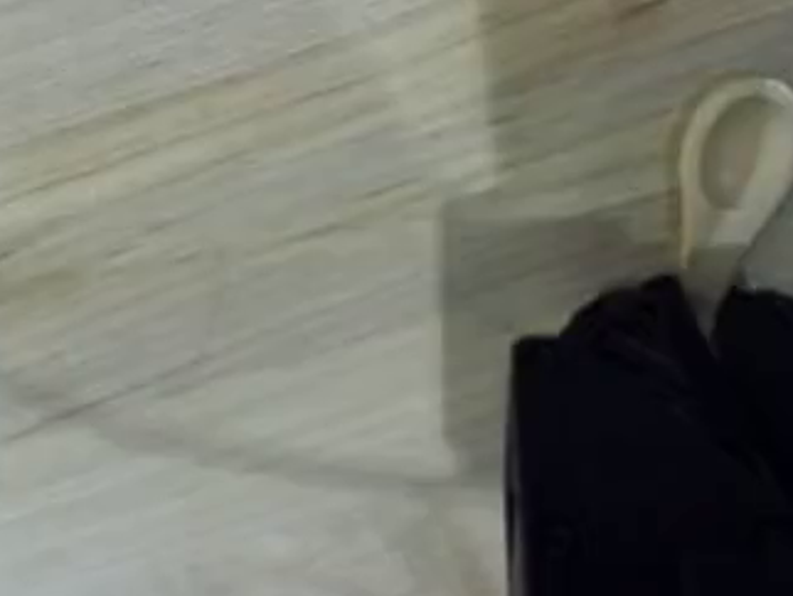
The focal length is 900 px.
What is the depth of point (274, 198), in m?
0.20
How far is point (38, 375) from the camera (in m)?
0.21
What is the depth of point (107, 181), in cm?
19.1
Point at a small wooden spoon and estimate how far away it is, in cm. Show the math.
Location: (735, 173)
Edge pixels: (677, 249), (779, 81)
Span in the image = sqrt((779 - 677)^2 + (249 - 81)^2) = 197 px
True span ≈ 4.3 cm
Depth = focal length * true span / span in the image = 900 * 4.3 / 197 = 19.6 cm
